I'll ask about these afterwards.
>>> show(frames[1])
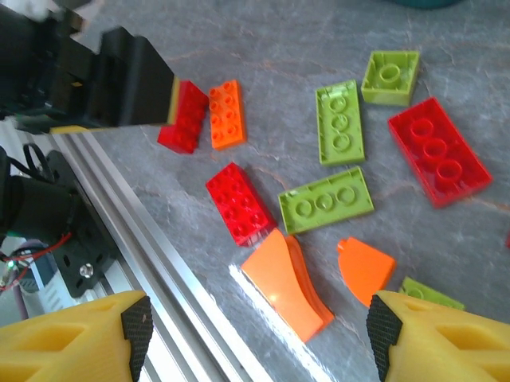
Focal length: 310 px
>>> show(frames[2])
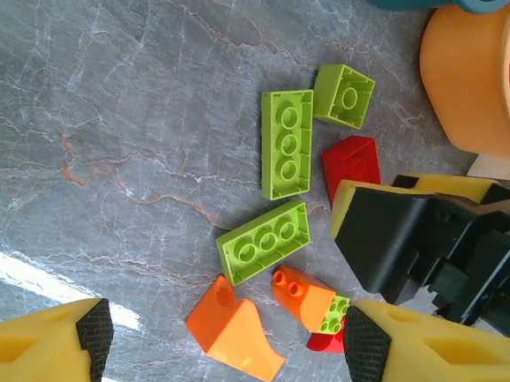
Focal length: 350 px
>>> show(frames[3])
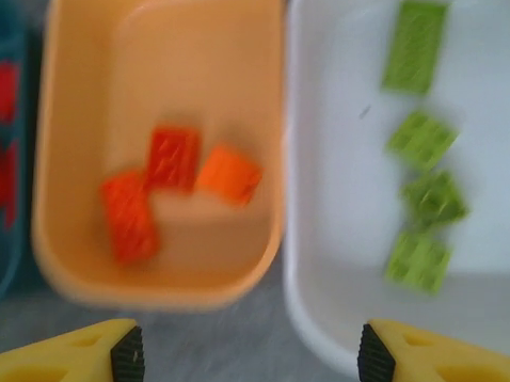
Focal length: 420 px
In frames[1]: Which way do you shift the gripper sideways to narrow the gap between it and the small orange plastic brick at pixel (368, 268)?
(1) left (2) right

2

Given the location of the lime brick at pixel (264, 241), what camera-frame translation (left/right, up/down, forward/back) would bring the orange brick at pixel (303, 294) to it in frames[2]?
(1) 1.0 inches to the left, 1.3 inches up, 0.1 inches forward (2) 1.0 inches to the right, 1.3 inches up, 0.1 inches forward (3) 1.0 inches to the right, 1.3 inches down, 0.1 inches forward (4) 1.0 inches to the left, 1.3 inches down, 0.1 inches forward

1

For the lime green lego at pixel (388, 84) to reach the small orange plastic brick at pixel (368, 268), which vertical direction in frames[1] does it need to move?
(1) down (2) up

1

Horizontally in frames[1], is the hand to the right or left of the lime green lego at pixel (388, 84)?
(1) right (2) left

2

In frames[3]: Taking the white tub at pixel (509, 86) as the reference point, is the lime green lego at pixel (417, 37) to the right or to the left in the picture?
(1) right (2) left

2

